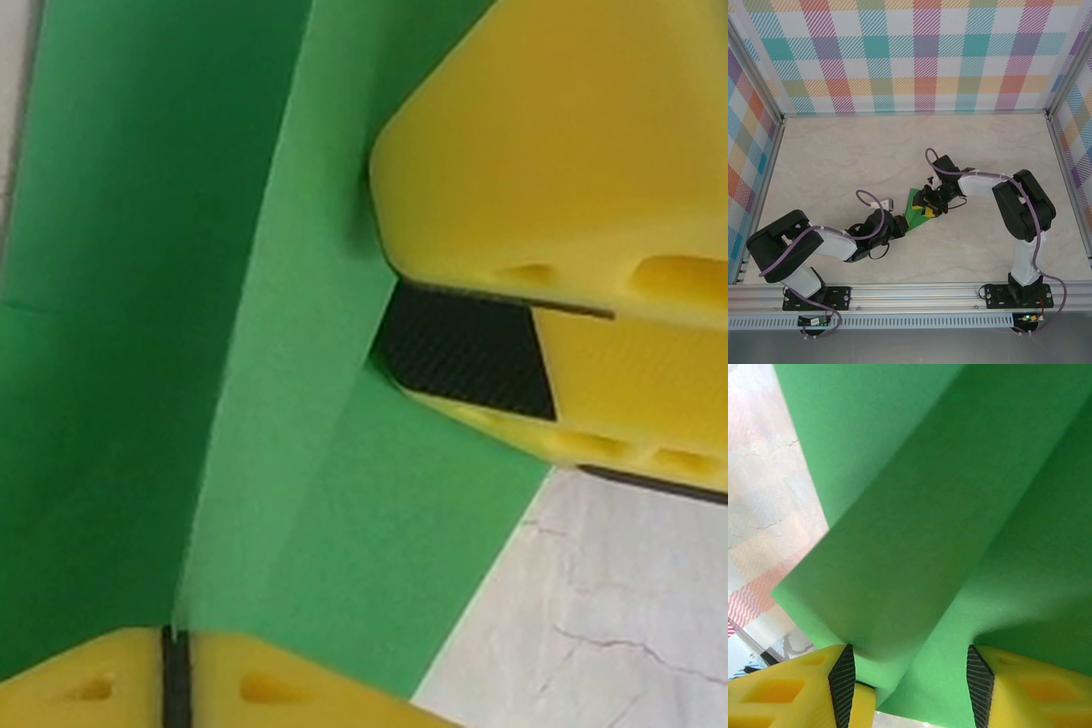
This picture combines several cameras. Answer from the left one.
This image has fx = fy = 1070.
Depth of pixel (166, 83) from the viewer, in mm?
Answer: It's 122 mm away.
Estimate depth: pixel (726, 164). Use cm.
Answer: It's about 8.0 cm away.
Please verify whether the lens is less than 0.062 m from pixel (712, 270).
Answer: No.
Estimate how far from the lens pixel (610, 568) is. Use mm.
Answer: About 187 mm from the camera.
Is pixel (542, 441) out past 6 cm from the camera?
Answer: Yes.
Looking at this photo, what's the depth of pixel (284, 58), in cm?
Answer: Around 13.8 cm.
